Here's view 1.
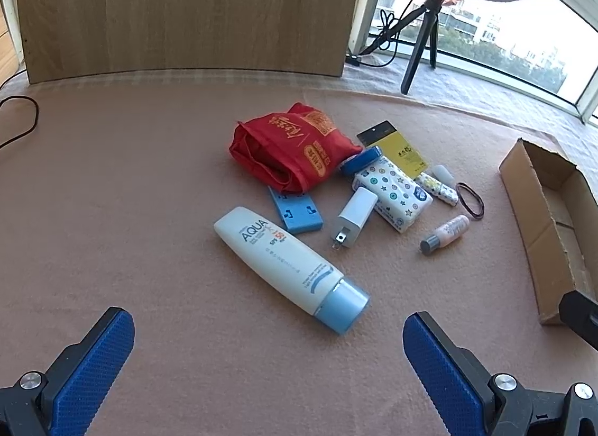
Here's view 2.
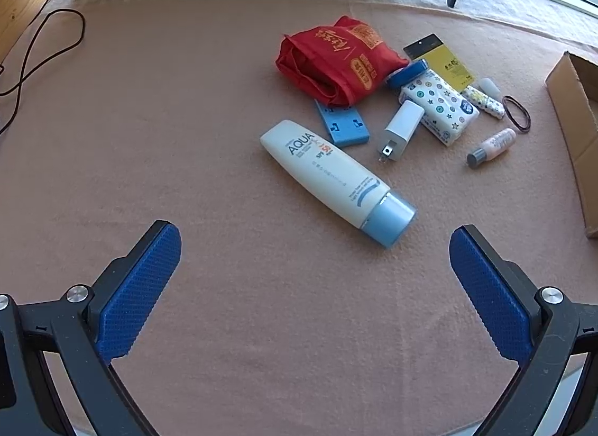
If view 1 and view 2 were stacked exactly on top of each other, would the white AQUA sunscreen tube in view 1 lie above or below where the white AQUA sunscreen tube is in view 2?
below
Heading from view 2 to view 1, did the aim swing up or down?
up
